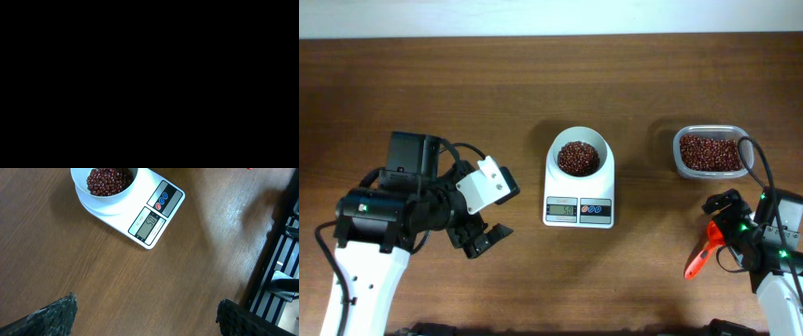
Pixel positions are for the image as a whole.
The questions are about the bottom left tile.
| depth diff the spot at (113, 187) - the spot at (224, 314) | 20.2 centimeters |
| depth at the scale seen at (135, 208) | 32.0 centimeters |
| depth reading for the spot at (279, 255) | 31.7 centimeters |
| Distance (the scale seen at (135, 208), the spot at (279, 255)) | 32.0 centimeters |
